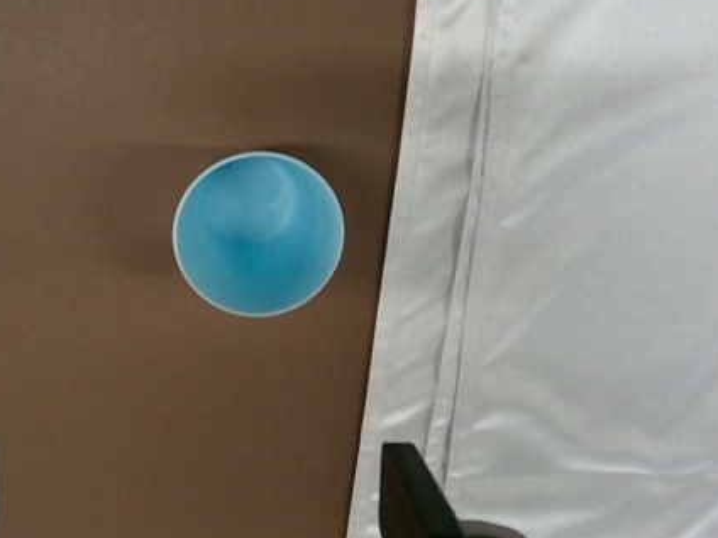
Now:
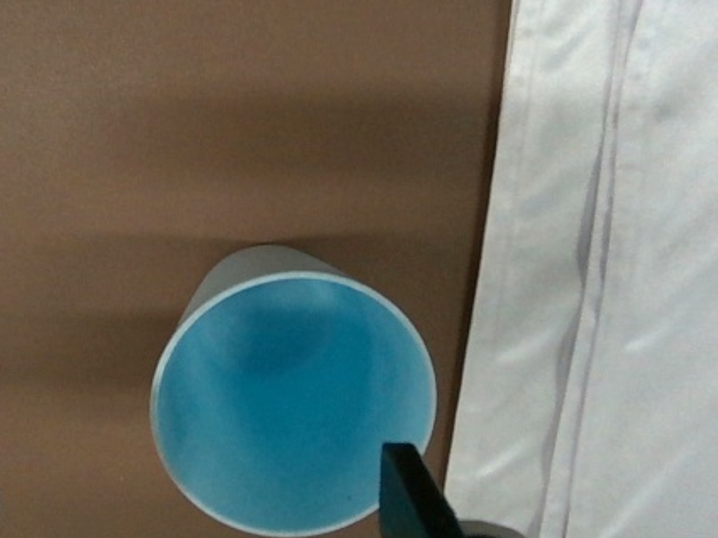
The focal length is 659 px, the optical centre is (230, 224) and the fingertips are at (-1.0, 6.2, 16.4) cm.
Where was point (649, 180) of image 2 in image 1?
[514, 106]
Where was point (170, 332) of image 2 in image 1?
[180, 196]
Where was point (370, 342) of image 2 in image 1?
[314, 209]
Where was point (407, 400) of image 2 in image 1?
[334, 240]
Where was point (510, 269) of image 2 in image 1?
[419, 168]
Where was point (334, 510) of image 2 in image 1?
[293, 298]
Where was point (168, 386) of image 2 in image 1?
[183, 228]
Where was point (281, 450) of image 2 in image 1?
[260, 275]
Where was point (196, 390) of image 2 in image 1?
[204, 242]
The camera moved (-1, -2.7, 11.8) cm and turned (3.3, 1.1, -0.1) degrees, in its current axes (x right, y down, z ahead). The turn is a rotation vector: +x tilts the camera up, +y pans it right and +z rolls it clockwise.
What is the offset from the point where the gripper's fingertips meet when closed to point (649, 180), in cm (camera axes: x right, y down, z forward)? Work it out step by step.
In image 1: (514, 106)
Lens distortion: small
With the camera's turn undone = (514, 106) rotated by (-3.3, -1.1, 0.1) degrees = (497, 146)
Disparity in x = 497 - 649 = -152 px
Pixels from centre = 497 - 230 = 267 px
Depth = (focal length · move right - pixels from centre · move ahead) / disparity = (659 · (-1) - 267 · 11.8) / (-152) = (-659 - 3150.6) / (-152) = -3809.6 / (-152) = 25.1 cm
Right of the camera ≈ 16.2 cm
Down from the camera ≈ -1.7 cm
Offset = (right, down, depth) - fingertips = (16.2, -1.7, 25.1) - (-1.0, 6.2, 16.4) = (17.2, -7.9, 8.7) cm
If I closed now, would that point be between the fingertips? no
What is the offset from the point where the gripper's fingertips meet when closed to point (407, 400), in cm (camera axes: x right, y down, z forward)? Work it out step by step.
In image 1: (334, 240)
Lens distortion: small
With the camera's turn undone = (334, 240) rotated by (-3.3, -1.1, 0.1) degrees = (321, 278)
Disparity in y = 278 - 400 = -122 px
Pixels from centre = 278 - 224 = 54 px
Depth = (focal length · move down - pixels from centre · move ahead) / disparity = (659 · (-2.7) - 54 · 11.8) / (-122) = (-1779.3 - 637.2) / (-122) = -2416.5 / (-122) = 19.8 cm
Right of the camera = (x - centre x) · depth / focal length = (407 - 230) · 19.8 / 659 = 5.3 cm
Down from the camera = (y - centre y) · depth / focal length = (400 - 224) · 19.8 / 659 = 5.3 cm
Offset = (right, down, depth) - fingertips = (5.3, 5.3, 19.8) - (-1.0, 6.2, 16.4) = (6.3, -0.9, 3.4) cm
If I closed now, would that point be between the fingertips? no
